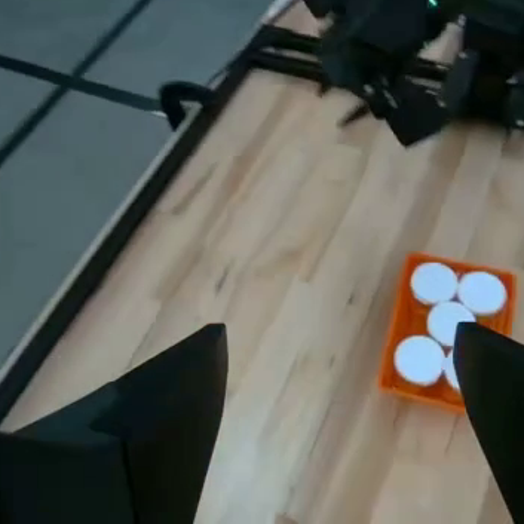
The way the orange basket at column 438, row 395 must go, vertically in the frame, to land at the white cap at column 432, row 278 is up.
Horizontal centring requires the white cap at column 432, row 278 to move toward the left.
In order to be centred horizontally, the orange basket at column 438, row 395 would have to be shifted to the left.
